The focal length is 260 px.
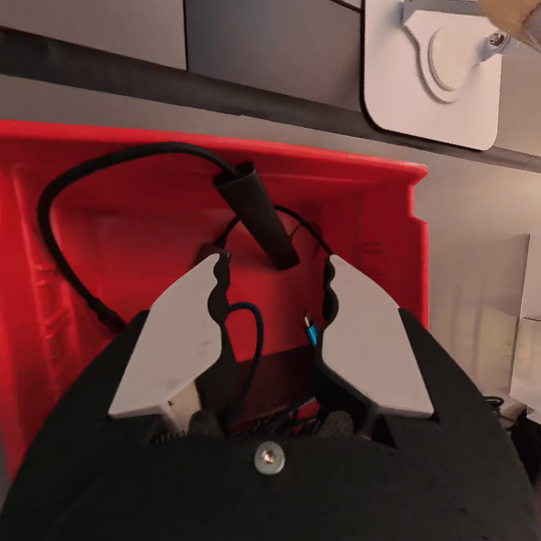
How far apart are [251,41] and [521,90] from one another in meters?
0.404

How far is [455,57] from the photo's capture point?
0.961 feet

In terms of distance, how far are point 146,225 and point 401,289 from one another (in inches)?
7.40

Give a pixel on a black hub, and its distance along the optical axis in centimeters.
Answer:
(259, 219), 15.6 centimeters

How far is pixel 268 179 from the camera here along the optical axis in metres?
0.156

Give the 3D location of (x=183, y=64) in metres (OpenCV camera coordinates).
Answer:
(-0.064, -0.153, 0.201)

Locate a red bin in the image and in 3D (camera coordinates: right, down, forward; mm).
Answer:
(388, 199), at (82, -49, 181)

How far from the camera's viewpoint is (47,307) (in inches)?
4.65

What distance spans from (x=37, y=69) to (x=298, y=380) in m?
0.268

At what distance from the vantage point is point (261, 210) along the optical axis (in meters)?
0.149

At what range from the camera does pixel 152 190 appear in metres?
0.155

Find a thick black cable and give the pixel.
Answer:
(49, 233)

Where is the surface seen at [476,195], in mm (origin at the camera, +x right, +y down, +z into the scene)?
(275, -100, 344)

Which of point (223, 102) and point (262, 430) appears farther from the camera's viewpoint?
point (223, 102)

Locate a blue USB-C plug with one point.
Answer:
(311, 331)

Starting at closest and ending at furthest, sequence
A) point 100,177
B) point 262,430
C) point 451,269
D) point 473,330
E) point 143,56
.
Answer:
point 100,177 < point 262,430 < point 143,56 < point 451,269 < point 473,330

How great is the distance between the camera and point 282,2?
22.6 cm

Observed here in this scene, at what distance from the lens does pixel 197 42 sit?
20.3 cm

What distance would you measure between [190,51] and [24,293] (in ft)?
0.661

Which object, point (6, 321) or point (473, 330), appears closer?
point (6, 321)

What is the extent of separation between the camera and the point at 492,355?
0.387m
